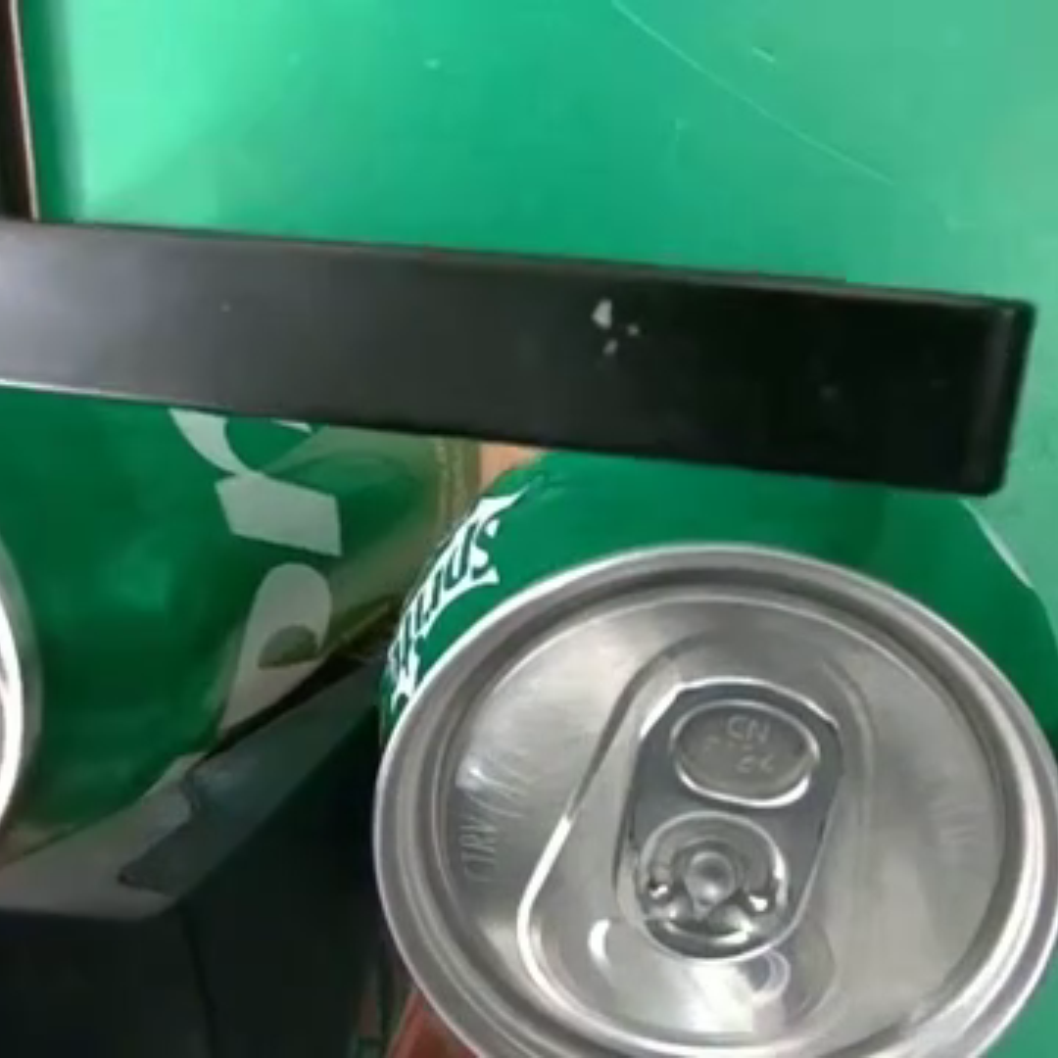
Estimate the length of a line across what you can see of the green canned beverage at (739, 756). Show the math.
Actual size ≈ 5.0 cm
Edge pixels: (386, 756), (1056, 756)
Size in the image = 1056 − 386 = 670 px
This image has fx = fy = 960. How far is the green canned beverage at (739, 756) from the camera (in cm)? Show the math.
Distance = focal length × actual size / size in the image = 960 × 5.0 / 670 = 7.2 cm
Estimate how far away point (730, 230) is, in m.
0.221
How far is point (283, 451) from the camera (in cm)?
11.6
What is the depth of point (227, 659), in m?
0.105
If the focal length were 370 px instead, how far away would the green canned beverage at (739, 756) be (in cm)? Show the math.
Distance = focal length × actual size / size in the image = 370 × 5.0 / 670 = 2.8 cm
